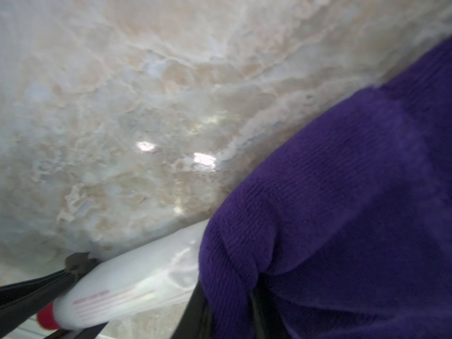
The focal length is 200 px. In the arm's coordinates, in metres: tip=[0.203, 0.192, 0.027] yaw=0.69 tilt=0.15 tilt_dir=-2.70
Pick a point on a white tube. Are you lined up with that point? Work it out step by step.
White tube: pixel (145, 279)
Going straight down, the gripper lands at: (242, 245)
Gap right in the picture ≈ -0.048 m
Gap up in the picture ≈ -0.007 m
Picture right, in the arm's axes = (cos(yaw), sin(yaw)) = (cos(0.69), sin(0.69)) = (0.771, 0.637)
Picture up, in the arm's axes = (-sin(yaw), cos(yaw)) = (-0.637, 0.771)
Move = gap right · picture right + gap up · picture up = -0.048 · (0.771, 0.637) + (-0.007) · (-0.637, 0.771) = (-0.033, -0.036) m
Target = tip + move = (0.203, 0.192) + (-0.033, -0.036) = (0.170, 0.156) m
Length of the move = √((-0.033)² + (-0.036)²) = 0.049 m
Lined up (within 0.02 m)? 0.049 ≥ 0.02, so no
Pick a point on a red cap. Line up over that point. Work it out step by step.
Red cap: pixel (46, 320)
Going straight down, the gripper lands at: (242, 245)
Gap right in the picture ≈ -0.123 m
Gap up in the picture ≈ -0.052 m
Picture right, in the arm's axes = (cos(yaw), sin(yaw)) = (cos(0.69), sin(0.69)) = (0.771, 0.637)
Picture up, in the arm's axes = (-sin(yaw), cos(yaw)) = (-0.637, 0.771)
Move = gap right · picture right + gap up · picture up = -0.123 · (0.771, 0.637) + (-0.052) · (-0.637, 0.771) = (-0.062, -0.118) m
Target = tip + move = (0.203, 0.192) + (-0.062, -0.118) = (0.141, 0.074) m
Length of the move = √((-0.062)² + (-0.118)²) = 0.133 m
Lined up before moving (within 0.02 m)? 0.133 ≥ 0.02, so no
